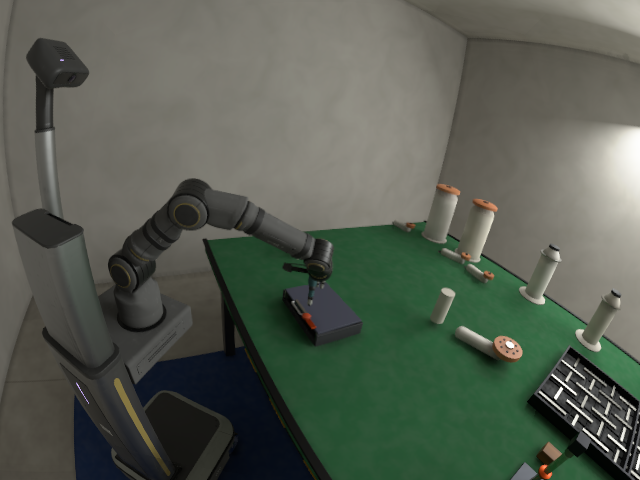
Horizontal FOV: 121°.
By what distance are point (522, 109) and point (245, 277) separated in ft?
9.89

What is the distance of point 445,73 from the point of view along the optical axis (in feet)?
9.24

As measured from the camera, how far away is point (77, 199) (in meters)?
1.70

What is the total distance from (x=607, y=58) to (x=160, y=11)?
3622mm

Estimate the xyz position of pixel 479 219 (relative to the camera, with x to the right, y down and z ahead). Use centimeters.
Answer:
(93.0, -12.0, 160.2)

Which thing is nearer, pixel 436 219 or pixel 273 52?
pixel 436 219

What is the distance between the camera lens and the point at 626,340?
160.3 cm

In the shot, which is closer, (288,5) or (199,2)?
(199,2)

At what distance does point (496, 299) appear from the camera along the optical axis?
52.31 inches

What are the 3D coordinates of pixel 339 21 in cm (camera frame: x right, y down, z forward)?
(16.1, -180.3, 205.3)

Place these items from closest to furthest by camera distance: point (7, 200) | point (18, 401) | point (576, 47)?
point (18, 401) < point (7, 200) < point (576, 47)

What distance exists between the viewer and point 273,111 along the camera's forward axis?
2.19 meters

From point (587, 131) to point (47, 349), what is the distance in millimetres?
4518

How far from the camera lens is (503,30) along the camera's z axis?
211.9 cm

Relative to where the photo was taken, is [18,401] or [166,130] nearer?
[18,401]

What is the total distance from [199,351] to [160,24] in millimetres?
2172

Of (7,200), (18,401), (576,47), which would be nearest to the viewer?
(18,401)

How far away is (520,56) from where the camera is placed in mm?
2248

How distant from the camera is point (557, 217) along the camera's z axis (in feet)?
7.38

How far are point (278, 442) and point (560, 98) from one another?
3.48 m

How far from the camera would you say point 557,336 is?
107.8 cm

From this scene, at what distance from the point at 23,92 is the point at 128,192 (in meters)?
1.14

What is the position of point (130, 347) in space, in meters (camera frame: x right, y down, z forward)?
(-0.470, 0.266, 0.619)
